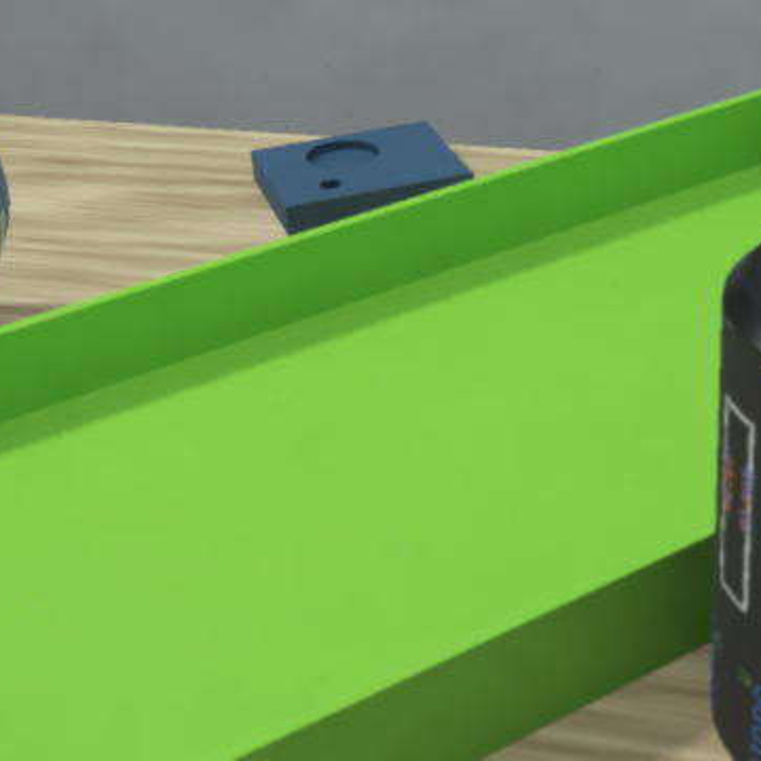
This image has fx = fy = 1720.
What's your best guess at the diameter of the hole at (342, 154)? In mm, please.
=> about 28 millimeters
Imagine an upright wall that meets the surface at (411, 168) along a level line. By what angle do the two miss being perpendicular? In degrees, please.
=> about 0 degrees
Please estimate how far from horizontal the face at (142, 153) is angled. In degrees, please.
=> about 0 degrees
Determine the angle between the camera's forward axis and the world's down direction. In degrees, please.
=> about 60 degrees
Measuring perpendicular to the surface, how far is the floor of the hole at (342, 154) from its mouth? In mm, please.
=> about 4 millimeters
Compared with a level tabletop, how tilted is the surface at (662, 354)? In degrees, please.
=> about 0 degrees
